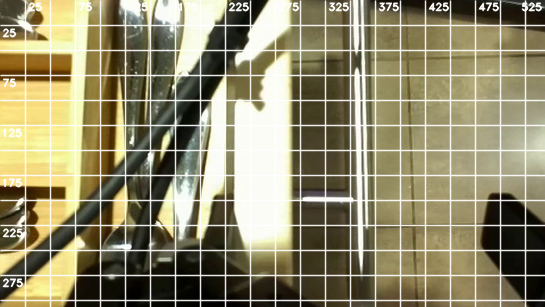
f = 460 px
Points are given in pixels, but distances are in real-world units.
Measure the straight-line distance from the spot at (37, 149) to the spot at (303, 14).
Around 0.821 m
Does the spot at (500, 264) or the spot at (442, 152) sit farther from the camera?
The spot at (442, 152)
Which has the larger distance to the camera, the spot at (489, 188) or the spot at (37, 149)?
The spot at (489, 188)
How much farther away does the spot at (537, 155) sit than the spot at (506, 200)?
Around 0.778 m
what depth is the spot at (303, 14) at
Around 0.979 m
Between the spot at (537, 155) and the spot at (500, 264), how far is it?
Around 0.907 m
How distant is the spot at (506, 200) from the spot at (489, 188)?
Around 0.859 m
